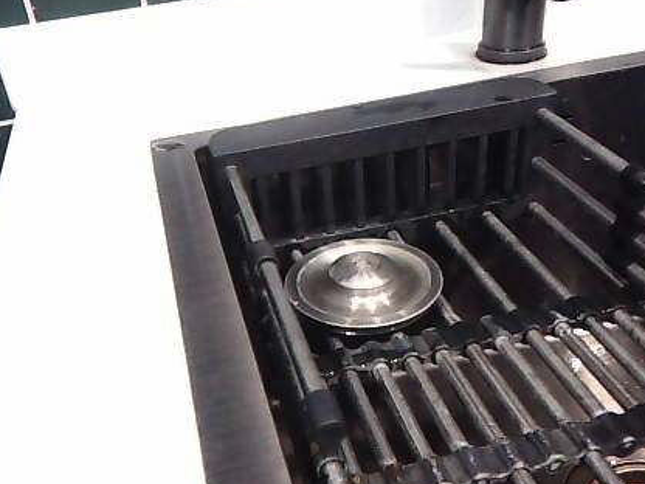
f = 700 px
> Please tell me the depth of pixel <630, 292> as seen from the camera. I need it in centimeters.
The camera sees pixel <630, 292> at a depth of 37.2 centimeters.
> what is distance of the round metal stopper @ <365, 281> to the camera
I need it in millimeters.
Relative to the camera, the round metal stopper @ <365, 281> sits at a depth of 377 millimeters.
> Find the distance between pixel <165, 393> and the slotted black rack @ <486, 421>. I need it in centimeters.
Measured in 3D, the distance from pixel <165, 393> to the slotted black rack @ <486, 421> is 14.6 centimeters.
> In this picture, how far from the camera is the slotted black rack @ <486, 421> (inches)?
Along the camera's viewing axis, the slotted black rack @ <486, 421> is 12.1 inches out.
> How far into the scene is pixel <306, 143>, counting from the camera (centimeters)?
From where the picture was taken, pixel <306, 143> is about 41.1 centimeters away.
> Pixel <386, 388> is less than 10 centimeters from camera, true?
no
